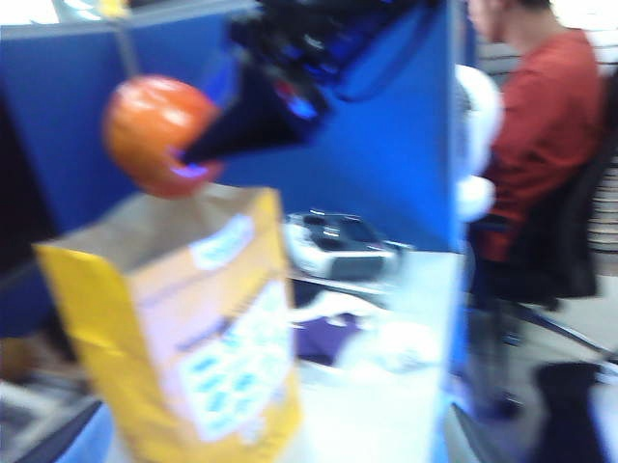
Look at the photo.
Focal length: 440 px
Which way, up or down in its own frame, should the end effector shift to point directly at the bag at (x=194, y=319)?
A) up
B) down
B

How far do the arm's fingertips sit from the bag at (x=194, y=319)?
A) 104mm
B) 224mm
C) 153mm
B

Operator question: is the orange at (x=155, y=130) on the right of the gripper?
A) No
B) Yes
A

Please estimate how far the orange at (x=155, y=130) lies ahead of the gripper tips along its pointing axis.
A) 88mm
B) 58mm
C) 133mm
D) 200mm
D

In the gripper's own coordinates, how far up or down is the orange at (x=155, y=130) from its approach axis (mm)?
Up 4mm.

